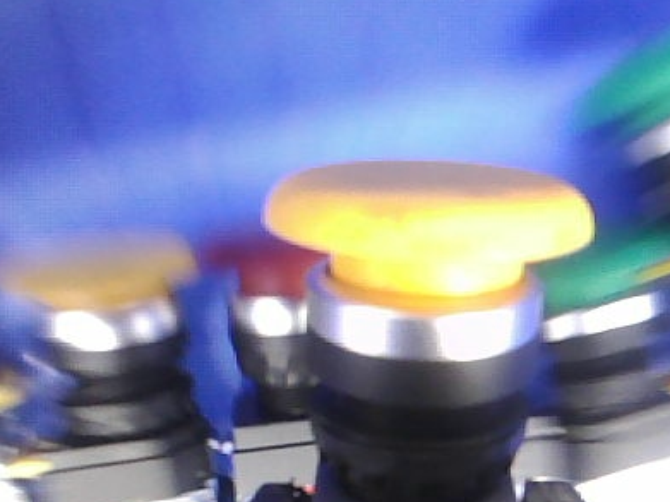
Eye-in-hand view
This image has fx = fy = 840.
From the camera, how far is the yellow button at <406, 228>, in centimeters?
9.2 cm.
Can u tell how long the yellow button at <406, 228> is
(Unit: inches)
1.6 in.
